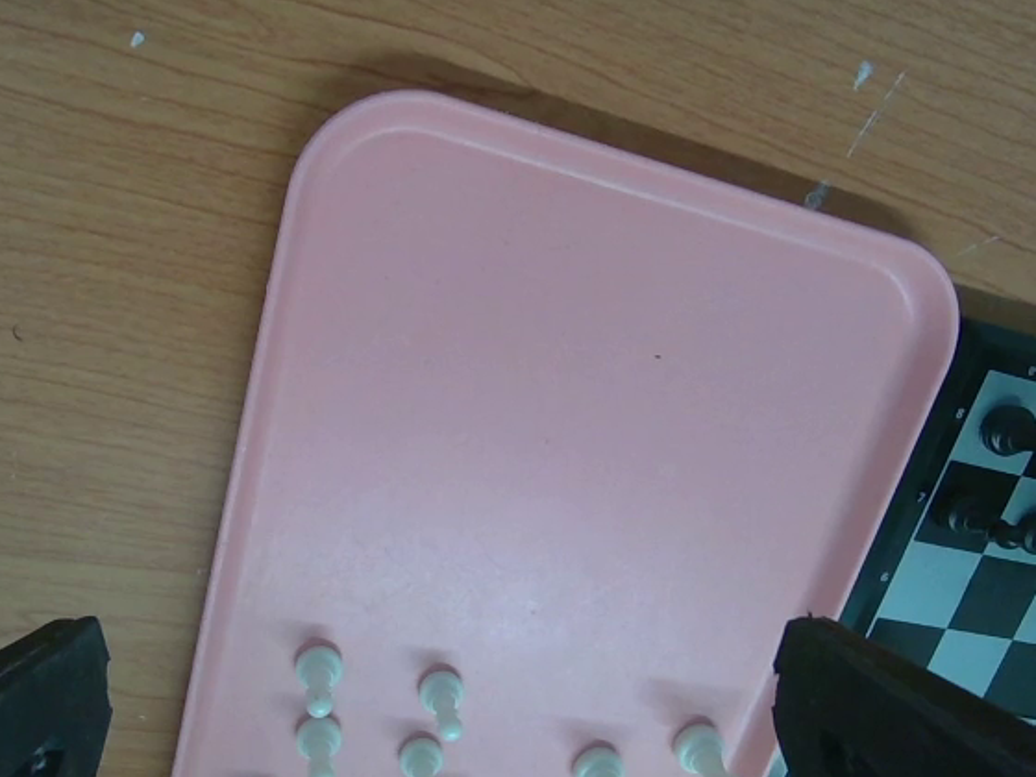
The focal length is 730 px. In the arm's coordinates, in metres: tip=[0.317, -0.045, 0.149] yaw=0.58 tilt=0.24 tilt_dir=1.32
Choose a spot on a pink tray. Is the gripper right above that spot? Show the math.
Pink tray: at (589, 400)
Where the gripper would land: (365, 399)
Gap right in the image ~ 0.072 m
Gap up in the image ~ -0.004 m
Image right, in the arm's axes = (cos(yaw), sin(yaw)) = (cos(0.58), sin(0.58)) = (0.836, 0.548)
Image up, in the arm's axes = (-sin(yaw), cos(yaw)) = (-0.548, 0.836)
Move = gap right * image right + gap up * image up = 0.072 * (0.836, 0.548) + (-0.004) * (-0.548, 0.836) = (0.062, 0.036) m
New position = tip + move = (0.317, -0.045) + (0.062, 0.036) = (0.379, -0.009) m
Distance to move = sqrt(0.062**2 + 0.036**2) = 0.072 m
Lined up (within 0.02 m)? 0.072 >= 0.02, so no
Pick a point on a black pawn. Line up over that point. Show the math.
Black pawn: at (1009, 426)
Where the gripper would land: (365, 399)
Gap right in the image ~ 0.218 m
Gap up in the image ~ -0.016 m
Image right, in the arm's axes = (cos(yaw), sin(yaw)) = (cos(0.58), sin(0.58)) = (0.836, 0.548)
Image up, in the arm's axes = (-sin(yaw), cos(yaw)) = (-0.548, 0.836)
Move = gap right * image right + gap up * image up = 0.218 * (0.836, 0.548) + (-0.016) * (-0.548, 0.836) = (0.191, 0.106) m
New position = tip + move = (0.317, -0.045) + (0.191, 0.106) = (0.508, 0.061) m
Distance to move = sqrt(0.191**2 + 0.106**2) = 0.218 m
Lined up already (within 0.02 m)? 0.218 >= 0.02, so no
